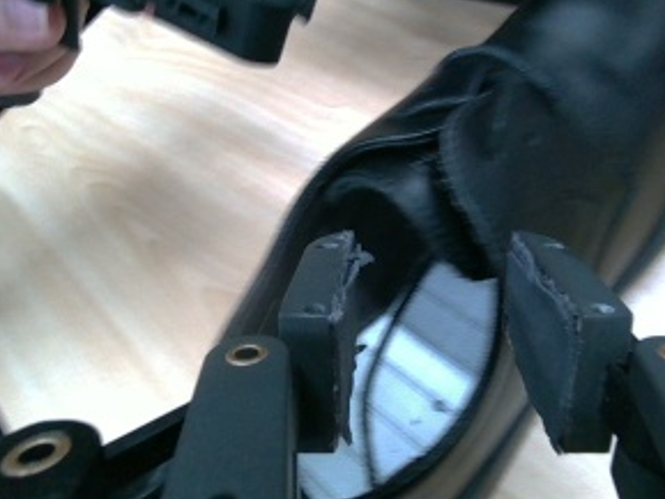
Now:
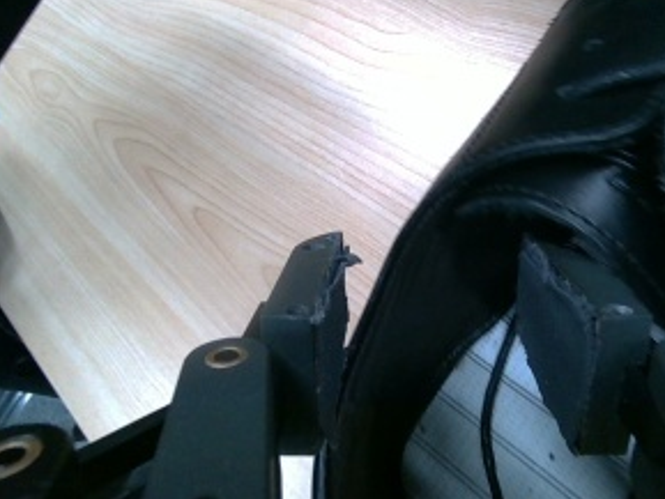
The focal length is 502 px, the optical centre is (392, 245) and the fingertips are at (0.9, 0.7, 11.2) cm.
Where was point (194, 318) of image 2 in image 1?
[137, 334]
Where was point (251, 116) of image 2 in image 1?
[210, 166]
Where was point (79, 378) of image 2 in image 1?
[20, 392]
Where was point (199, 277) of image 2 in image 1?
[147, 299]
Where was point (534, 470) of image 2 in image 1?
[398, 434]
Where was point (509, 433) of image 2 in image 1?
[381, 405]
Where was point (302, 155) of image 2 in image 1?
[248, 198]
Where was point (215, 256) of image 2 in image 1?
[163, 281]
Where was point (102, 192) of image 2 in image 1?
[70, 227]
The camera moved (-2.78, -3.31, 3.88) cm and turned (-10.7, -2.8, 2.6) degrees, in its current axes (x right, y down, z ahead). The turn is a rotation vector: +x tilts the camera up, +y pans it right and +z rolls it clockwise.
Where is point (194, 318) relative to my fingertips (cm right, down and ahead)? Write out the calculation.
Match in image 1: (137, 334)
Lens distortion: small
Without the rotation = (137, 334) rotated by (10.7, 2.8, -2.6) degrees = (173, 249)
Parallax in y = 249 − 318 = -69 px
Pixels from centre = 249 − 245 = 4 px
Depth = (focal length × move down − pixels from centre × move ahead) / parallax = (502 × (-3.31) − 4 × 3.88) / (-69) = (-1661.62 − 15.52) / (-69) = -1677.14 / (-69) = 24.3 cm
Right of the camera = (x − centre x) × depth / focal length = (194 − 392) × 24.3 / 502 = -9.6 cm
Down from the camera = (y − centre y) × depth / focal length = (318 − 245) × 24.3 / 502 = 3.5 cm
Offset = (right, down, depth) − fingertips = (-9.6, 3.5, 24.3) − (0.9, 0.7, 11.2) = (-10.5, 2.8, 13.1) cm
Between the fingers? no
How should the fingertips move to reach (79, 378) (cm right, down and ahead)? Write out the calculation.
Match in image 1: (20, 392)
Lens distortion: small
Without the rotation = (20, 392) rotated by (10.7, 2.8, -2.6) degrees = (74, 306)
Parallax in y = 306 − 378 = -72 px
Pixels from centre = 306 − 245 = 61 px
Depth = (focal length × move down − pixels from centre × move ahead) / parallax = (502 × (-3.31) − 61 × 3.88) / (-72) = (-1661.62 − 236.68) / (-72) = -1898.3 / (-72) = 26.4 cm
Right of the camera ≈ -16.6 cm
Down from the camera ≈ 7.1 cm
Offset = (right, down, depth) − fingertips = (-16.6, 7.1, 26.4) − (0.9, 0.7, 11.2) = (-17.5, 6.4, 15.2) cm
Between the fingers? no
